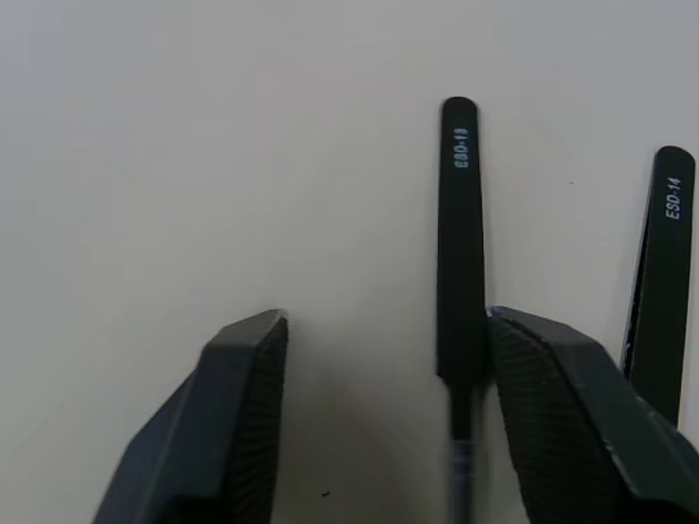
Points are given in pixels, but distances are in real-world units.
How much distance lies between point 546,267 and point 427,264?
0.024 meters

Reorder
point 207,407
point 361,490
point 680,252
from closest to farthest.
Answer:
1. point 207,407
2. point 361,490
3. point 680,252

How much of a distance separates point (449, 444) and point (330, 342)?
2.7cm

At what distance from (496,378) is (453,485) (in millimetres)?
20

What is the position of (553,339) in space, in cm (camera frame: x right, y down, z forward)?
(2.8, 1.1, 7.5)

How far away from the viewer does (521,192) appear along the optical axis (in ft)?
0.386

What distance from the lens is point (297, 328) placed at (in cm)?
10.0

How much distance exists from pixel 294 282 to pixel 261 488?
4.2 cm

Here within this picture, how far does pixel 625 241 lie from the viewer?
11.5 centimetres

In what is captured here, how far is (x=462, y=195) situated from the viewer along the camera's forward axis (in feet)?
0.375

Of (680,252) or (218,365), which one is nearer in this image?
(218,365)

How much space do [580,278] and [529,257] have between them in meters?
0.011

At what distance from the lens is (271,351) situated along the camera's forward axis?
0.077 metres

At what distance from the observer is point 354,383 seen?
0.316ft

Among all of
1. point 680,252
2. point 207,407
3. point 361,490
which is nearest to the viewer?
point 207,407

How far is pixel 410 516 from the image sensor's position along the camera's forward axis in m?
0.086

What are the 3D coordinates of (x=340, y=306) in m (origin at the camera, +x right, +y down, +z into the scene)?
(-0.002, 0.008, 0.103)

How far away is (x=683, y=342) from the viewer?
0.105 metres

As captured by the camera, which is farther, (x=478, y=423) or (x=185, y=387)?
(x=478, y=423)

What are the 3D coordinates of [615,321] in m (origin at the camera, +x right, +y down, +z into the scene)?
(0.052, 0.012, 0.106)

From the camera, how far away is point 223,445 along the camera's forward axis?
0.059 meters

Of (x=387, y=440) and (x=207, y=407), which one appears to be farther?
(x=387, y=440)

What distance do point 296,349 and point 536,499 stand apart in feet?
0.152
